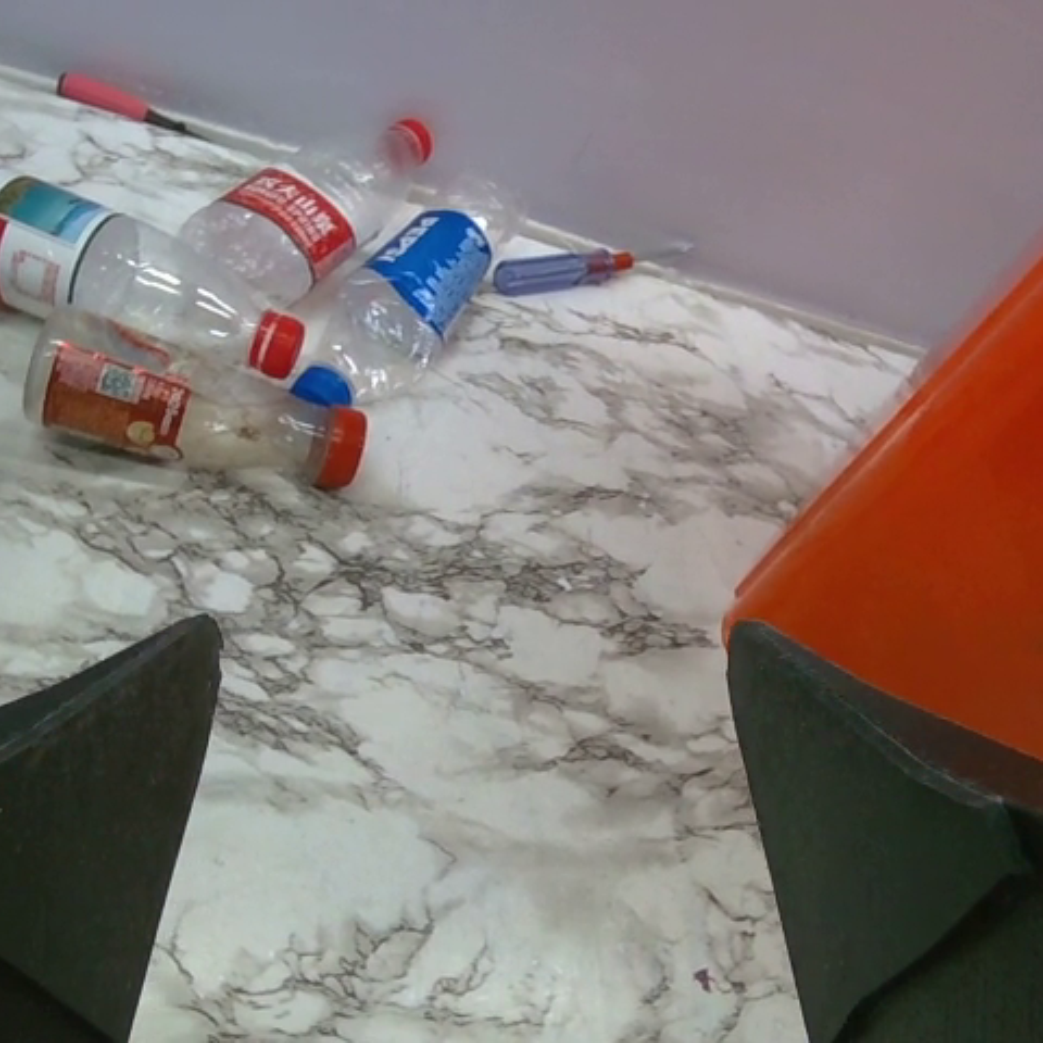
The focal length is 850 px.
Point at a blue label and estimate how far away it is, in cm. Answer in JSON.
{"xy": [433, 261], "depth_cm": 50.0}
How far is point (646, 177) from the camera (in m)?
0.632
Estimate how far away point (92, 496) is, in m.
0.390
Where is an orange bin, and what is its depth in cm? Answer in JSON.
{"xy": [994, 566], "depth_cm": 34.0}
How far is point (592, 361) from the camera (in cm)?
57.6
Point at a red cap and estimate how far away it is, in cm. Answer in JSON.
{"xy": [274, 348], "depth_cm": 42.9}
